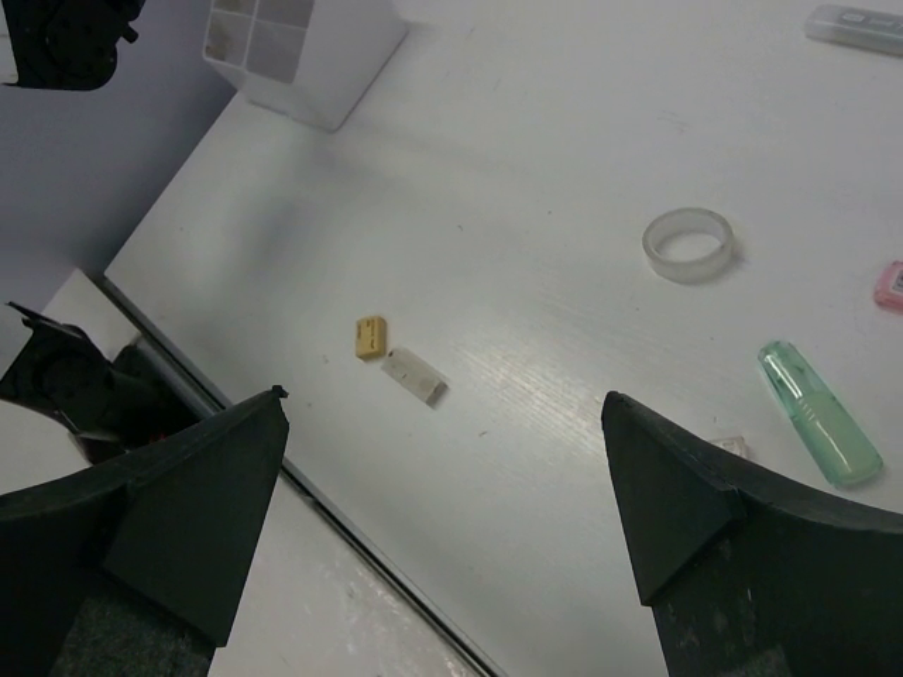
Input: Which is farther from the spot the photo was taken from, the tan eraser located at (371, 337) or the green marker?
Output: The tan eraser
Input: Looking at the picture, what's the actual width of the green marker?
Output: 2.7 centimeters
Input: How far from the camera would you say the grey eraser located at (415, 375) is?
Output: 41.8 centimeters
